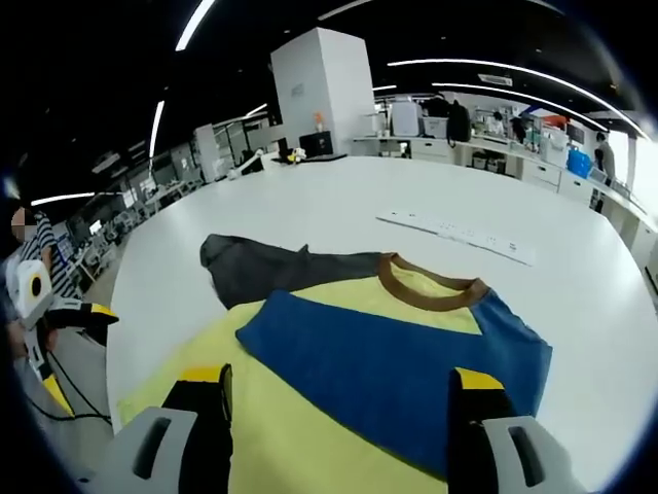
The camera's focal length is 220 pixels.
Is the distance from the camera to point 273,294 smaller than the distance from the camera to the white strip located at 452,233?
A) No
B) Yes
B
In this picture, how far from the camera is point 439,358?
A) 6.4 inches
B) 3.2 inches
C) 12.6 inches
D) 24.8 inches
A
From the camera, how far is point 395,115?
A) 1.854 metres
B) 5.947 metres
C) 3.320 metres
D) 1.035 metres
A
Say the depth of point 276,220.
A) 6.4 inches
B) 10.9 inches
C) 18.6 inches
C
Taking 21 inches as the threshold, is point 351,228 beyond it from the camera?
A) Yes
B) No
B
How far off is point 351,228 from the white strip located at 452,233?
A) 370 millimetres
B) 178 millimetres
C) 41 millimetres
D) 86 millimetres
B
